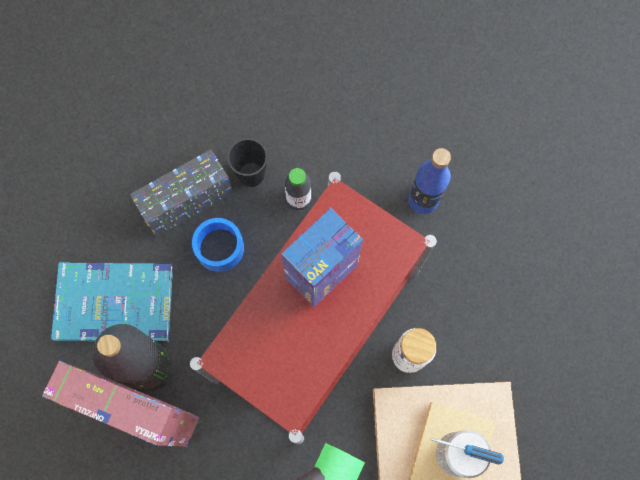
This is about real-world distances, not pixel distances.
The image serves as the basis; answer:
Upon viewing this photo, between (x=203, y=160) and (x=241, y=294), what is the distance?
26.2 centimetres

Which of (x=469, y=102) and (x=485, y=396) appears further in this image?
(x=469, y=102)

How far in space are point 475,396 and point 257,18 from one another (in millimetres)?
882

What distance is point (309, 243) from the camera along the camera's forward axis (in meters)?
1.10

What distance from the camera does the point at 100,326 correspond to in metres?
1.46

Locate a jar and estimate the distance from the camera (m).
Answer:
(414, 350), 1.331 m

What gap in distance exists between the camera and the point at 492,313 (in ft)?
4.88

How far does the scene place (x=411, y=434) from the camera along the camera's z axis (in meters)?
1.40

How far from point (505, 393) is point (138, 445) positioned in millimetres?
668

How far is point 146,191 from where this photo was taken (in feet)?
4.73

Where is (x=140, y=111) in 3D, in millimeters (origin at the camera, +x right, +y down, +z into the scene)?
(-363, -260, 1591)

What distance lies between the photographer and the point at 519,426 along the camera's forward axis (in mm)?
1434

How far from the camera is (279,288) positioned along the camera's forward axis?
4.086 feet

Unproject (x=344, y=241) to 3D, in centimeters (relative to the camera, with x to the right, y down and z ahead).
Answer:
(3.4, 0.2, 109.7)

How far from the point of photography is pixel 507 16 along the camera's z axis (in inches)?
65.08

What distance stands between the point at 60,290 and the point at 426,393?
0.70 metres

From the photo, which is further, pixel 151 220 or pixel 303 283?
pixel 151 220

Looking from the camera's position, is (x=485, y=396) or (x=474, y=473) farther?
(x=485, y=396)
